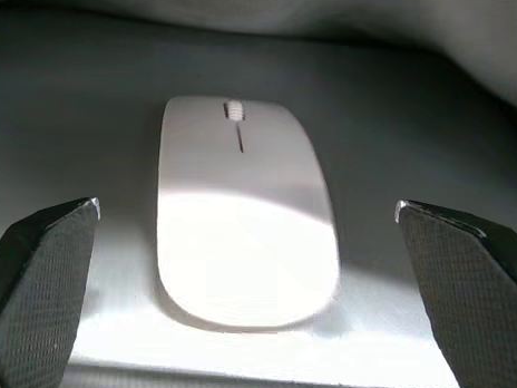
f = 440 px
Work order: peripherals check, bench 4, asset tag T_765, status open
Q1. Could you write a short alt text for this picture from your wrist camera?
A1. A white computer mouse with a scroll wheel lies on a grey surface between two open gripper fingers.

Q2. Tell me the width of the mouse at <245, 211> in the real world.
A2. 5.5 centimetres

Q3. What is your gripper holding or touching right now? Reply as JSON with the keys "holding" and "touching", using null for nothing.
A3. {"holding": null, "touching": null}

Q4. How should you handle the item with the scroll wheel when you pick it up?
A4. Grip it gently by its sides and avoid pressing on the buttons or the scroll wheel.

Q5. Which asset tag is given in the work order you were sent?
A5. T_765

